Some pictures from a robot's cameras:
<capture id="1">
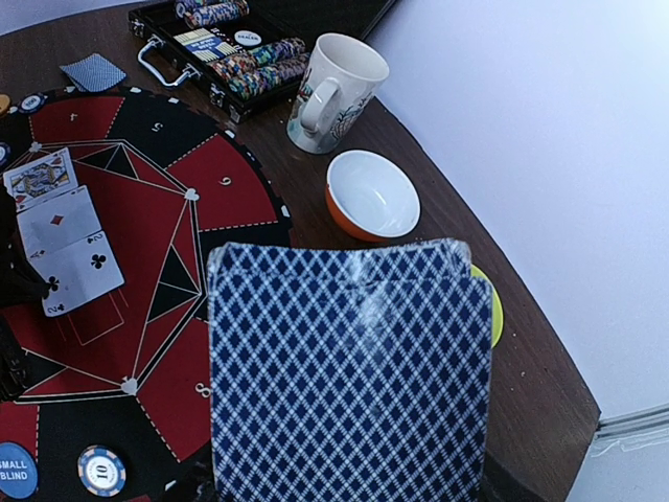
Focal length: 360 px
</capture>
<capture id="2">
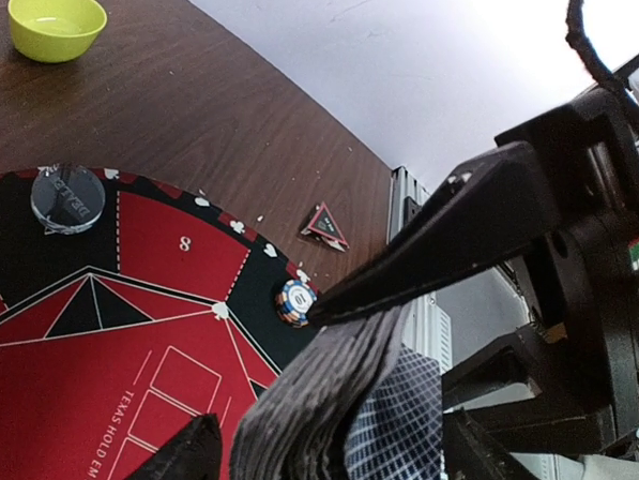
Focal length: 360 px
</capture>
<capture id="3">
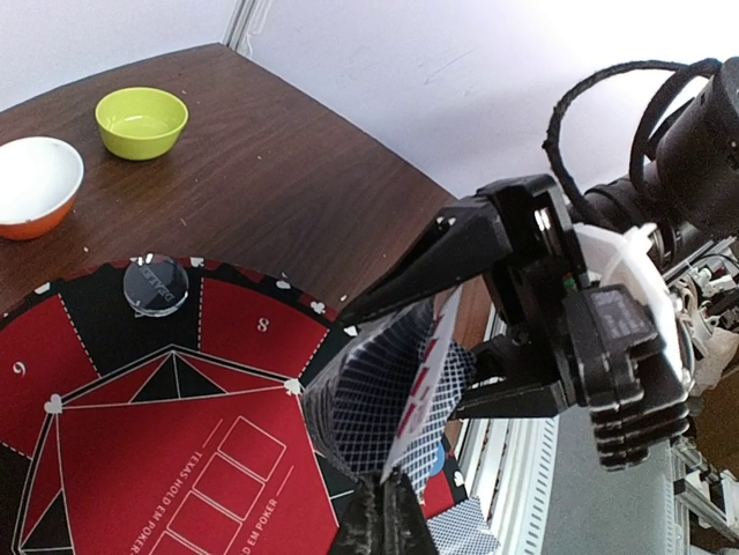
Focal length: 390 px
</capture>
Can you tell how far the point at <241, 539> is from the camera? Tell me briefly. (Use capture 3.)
Depth: 230 millimetres.
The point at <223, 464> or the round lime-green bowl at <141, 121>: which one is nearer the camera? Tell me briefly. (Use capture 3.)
The point at <223, 464>.
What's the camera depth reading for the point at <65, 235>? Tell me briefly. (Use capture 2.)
Depth: 220 millimetres.
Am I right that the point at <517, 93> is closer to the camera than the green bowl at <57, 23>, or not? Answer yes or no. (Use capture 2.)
No
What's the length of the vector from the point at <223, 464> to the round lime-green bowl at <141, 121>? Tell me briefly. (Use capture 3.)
Close to 409 millimetres.
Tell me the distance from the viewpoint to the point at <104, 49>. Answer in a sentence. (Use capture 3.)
The camera is 410 millimetres from the point at <104, 49>.
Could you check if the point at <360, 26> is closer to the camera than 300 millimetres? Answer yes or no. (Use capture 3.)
No
